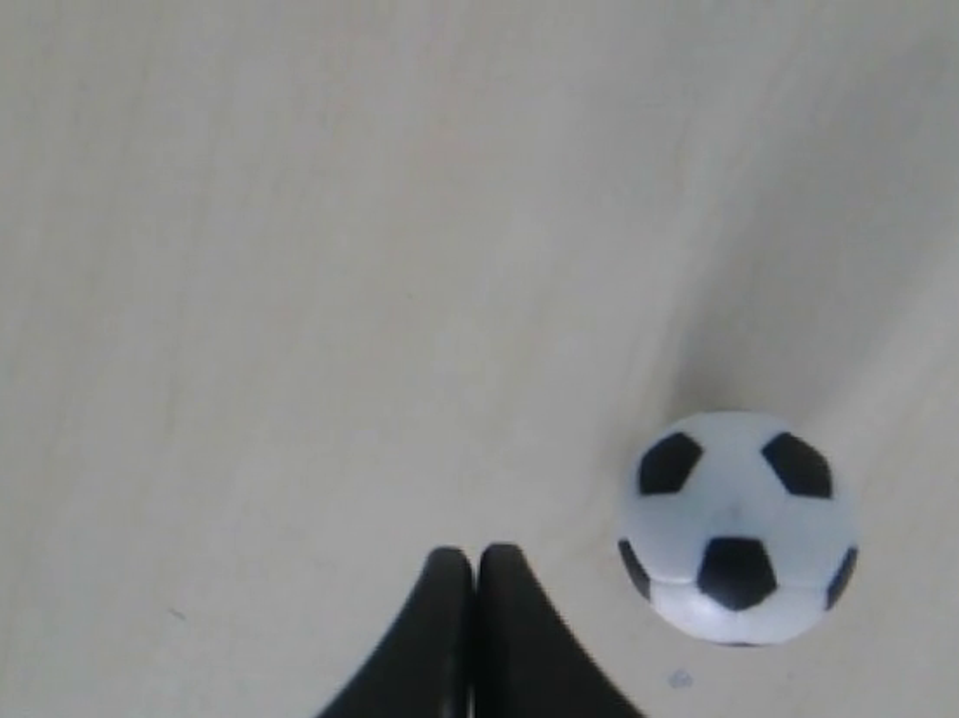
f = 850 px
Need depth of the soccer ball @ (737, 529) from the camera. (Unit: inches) About 4 in.
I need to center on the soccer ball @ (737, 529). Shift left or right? Right.
